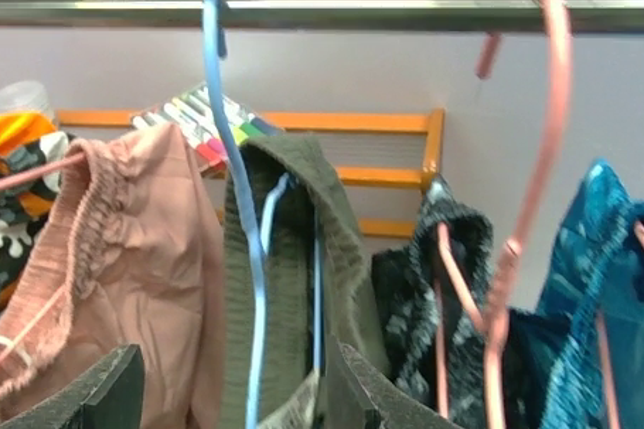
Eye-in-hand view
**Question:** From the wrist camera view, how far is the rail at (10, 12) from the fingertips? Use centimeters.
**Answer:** 13.3

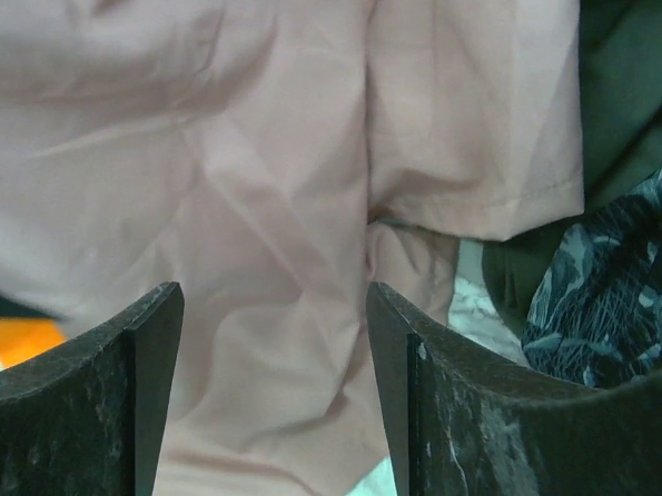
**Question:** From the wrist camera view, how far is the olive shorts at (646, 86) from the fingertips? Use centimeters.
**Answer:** 22.7

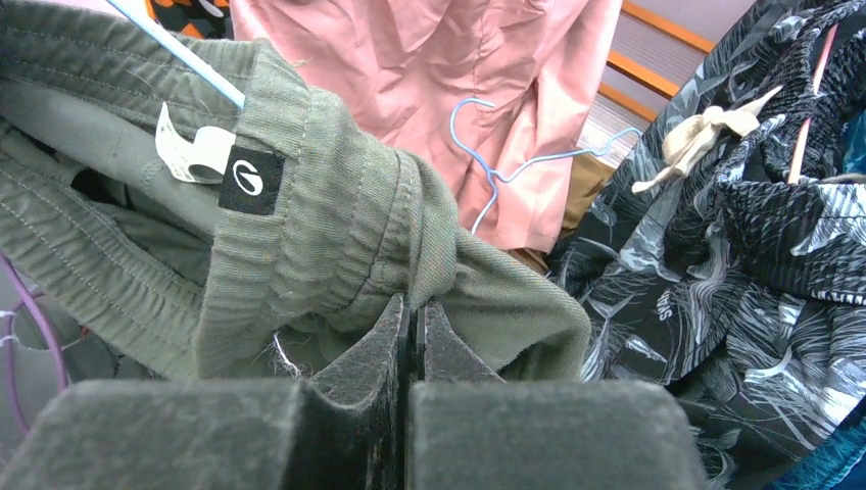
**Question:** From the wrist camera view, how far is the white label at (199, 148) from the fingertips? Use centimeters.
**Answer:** 9.8

